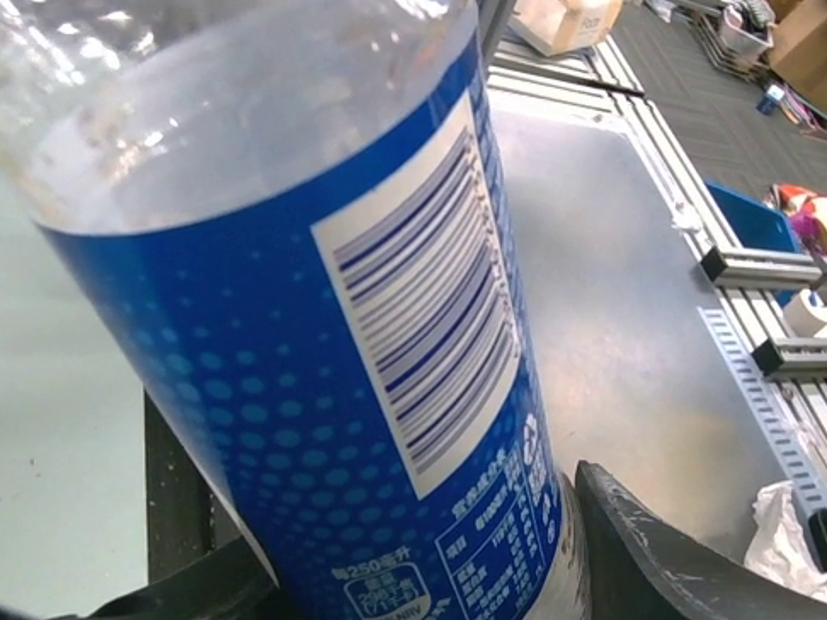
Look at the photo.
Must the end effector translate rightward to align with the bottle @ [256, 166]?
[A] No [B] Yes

[A]

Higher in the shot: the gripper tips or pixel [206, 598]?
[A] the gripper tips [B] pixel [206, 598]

[A]

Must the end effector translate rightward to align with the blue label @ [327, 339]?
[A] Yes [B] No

[B]

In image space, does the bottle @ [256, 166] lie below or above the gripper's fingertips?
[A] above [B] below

[A]

